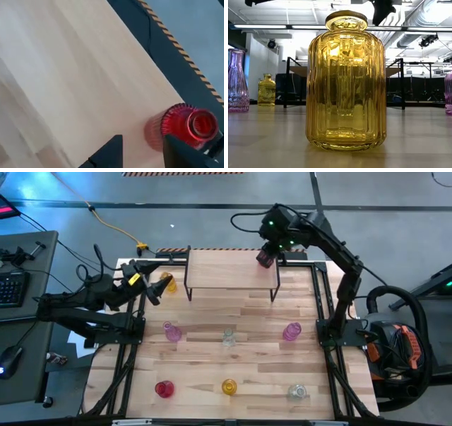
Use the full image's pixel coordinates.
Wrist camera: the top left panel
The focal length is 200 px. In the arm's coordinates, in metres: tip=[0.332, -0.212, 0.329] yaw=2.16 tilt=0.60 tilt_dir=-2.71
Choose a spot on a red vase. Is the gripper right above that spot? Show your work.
Red vase: at (189, 126)
Where the gripper would land: (119, 150)
Gap right in the picture ≈ 0.056 m
Gap up in the picture ≈ 0.019 m
Picture right, in the arm's axes = (cos(yaw), sin(yaw)) = (cos(2.16), sin(2.16)) = (-0.556, 0.831)
Picture up, in the arm's axes = (-sin(yaw), cos(yaw)) = (-0.831, -0.556)
Move = gap right · picture right + gap up · picture up = 0.056 · (-0.556, 0.831) + 0.019 · (-0.831, -0.556) = (-0.047, 0.036) m
Goal = tip + move = (0.332, -0.212) + (-0.047, 0.036) = (0.285, -0.176) m
Length of the move = √((-0.047)² + 0.036²) = 0.059 m
Lined up (within 0.02 m)? 0.059 ≥ 0.02, so no
